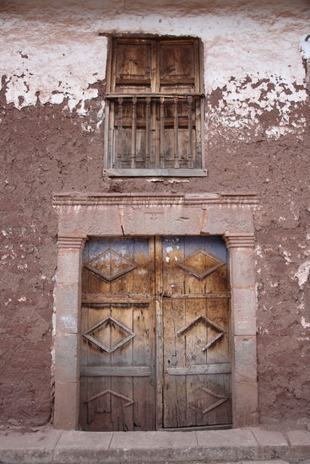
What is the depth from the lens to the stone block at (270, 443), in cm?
300.0
